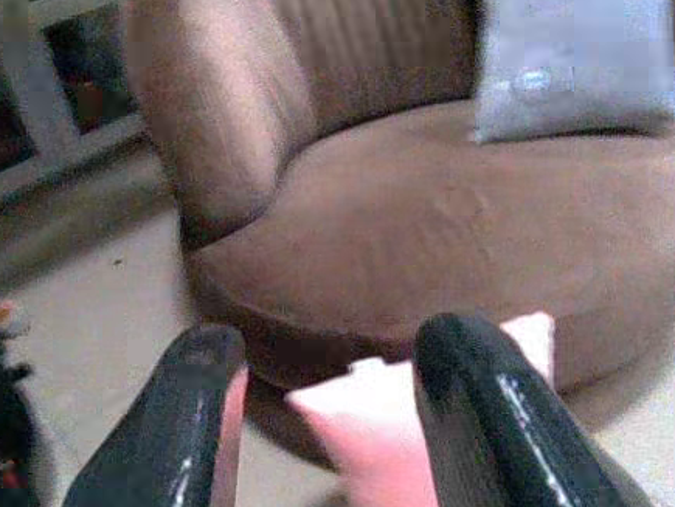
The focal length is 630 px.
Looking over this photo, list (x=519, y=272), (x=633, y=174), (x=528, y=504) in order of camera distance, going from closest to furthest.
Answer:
(x=528, y=504)
(x=519, y=272)
(x=633, y=174)

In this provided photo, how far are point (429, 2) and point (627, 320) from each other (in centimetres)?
58.3

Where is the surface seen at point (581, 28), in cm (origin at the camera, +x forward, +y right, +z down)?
(87.7, 32.0, -29.7)

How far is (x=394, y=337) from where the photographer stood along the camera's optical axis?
28.08 inches

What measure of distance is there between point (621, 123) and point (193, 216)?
60.5 cm

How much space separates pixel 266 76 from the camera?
921 millimetres

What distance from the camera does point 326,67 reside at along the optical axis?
101.0 cm

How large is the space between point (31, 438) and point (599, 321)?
2.762 ft

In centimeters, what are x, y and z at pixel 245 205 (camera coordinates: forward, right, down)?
(85.4, -12.5, -6.5)

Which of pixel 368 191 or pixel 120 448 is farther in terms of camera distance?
pixel 368 191

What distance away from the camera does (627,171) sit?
33.61 inches

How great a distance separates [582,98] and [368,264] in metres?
0.39

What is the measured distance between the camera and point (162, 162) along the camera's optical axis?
80.0 centimetres

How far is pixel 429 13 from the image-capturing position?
3.426ft

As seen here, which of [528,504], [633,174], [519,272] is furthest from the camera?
[633,174]

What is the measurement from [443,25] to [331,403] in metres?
0.68

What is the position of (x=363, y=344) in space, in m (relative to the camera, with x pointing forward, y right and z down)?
(0.727, 0.029, 0.106)

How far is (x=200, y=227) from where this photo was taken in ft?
2.80

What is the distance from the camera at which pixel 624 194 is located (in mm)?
821

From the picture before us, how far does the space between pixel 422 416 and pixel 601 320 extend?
72.1 centimetres

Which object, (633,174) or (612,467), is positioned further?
(633,174)

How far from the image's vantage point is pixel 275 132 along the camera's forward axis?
93.6cm

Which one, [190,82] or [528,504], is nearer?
[528,504]
